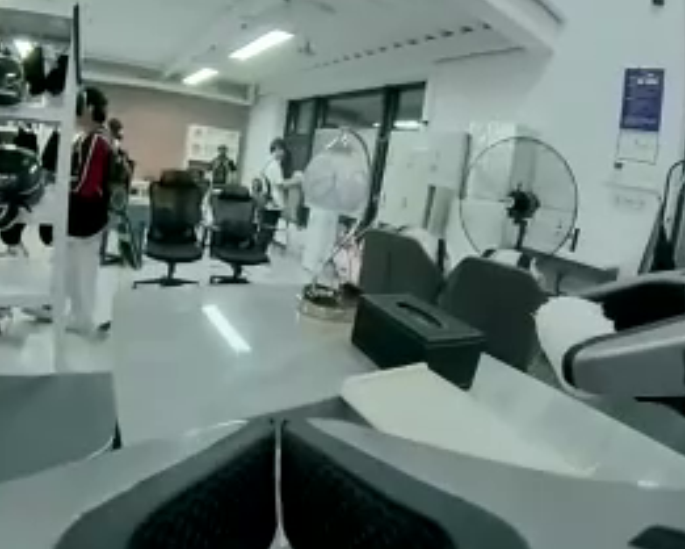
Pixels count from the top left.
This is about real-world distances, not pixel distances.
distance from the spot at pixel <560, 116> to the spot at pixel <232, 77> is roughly 3.55 meters
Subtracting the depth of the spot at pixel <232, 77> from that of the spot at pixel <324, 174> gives -3.56 meters.
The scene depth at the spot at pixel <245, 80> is 4.32 meters.
